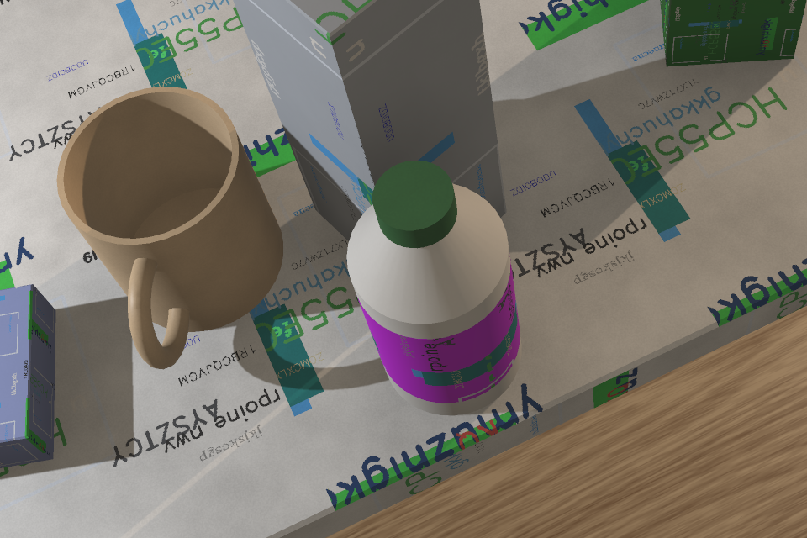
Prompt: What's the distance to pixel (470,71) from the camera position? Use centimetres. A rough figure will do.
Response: That's 49 cm.

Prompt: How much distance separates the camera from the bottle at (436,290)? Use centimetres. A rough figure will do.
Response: Maybe 46 cm.

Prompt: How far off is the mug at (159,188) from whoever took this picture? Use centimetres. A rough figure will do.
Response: Looks like 61 cm.

